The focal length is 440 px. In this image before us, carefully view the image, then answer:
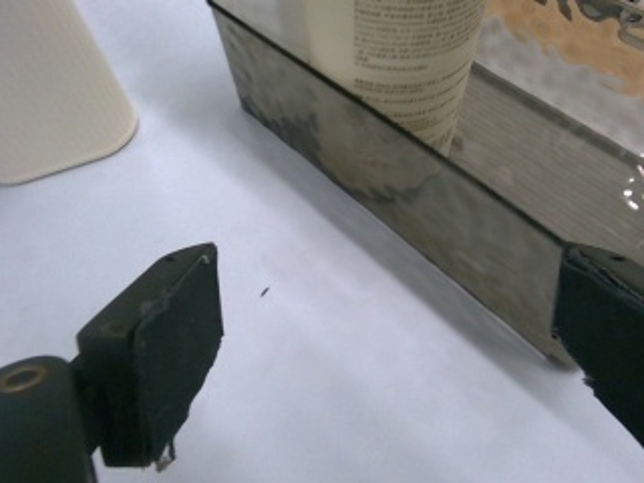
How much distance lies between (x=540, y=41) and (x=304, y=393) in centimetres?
24.8

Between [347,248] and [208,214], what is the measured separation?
84 millimetres

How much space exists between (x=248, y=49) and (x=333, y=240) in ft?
0.365

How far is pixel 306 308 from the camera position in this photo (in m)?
0.222

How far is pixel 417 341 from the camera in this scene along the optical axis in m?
0.209

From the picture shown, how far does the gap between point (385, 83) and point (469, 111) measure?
0.418 feet

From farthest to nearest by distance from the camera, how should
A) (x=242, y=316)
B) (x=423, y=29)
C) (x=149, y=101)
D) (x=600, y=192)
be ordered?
(x=149, y=101) > (x=600, y=192) > (x=242, y=316) > (x=423, y=29)

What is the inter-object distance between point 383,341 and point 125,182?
0.183 meters

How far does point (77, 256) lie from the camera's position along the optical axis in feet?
0.818

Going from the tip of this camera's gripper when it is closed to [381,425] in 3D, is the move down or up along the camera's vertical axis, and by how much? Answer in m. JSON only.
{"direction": "down", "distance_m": 0.075}

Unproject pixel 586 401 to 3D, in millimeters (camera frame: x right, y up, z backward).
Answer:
(119, -72, -189)

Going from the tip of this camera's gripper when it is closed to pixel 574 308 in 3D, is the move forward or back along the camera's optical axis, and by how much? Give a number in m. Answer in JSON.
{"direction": "back", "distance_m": 0.027}

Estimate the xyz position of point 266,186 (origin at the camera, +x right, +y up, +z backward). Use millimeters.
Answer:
(-33, 33, -264)

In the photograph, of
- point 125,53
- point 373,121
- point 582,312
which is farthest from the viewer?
point 125,53

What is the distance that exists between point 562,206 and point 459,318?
95 mm

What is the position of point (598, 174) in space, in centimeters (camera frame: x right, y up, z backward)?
(16.6, 4.0, -25.0)

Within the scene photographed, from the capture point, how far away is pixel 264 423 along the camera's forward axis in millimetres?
196

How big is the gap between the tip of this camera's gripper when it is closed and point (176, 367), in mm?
56

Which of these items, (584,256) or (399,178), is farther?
(399,178)

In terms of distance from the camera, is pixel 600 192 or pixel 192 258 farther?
pixel 600 192

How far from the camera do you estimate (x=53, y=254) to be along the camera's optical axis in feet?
0.824

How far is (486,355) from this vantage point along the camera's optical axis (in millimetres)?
203

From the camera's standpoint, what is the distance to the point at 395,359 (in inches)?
8.08

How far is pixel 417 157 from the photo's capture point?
0.177 metres

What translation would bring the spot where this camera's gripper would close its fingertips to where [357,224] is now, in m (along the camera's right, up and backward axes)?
(0.004, 0.016, -0.134)

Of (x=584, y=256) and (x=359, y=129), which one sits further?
(x=359, y=129)

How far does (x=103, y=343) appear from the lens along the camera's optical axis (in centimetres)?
6.4
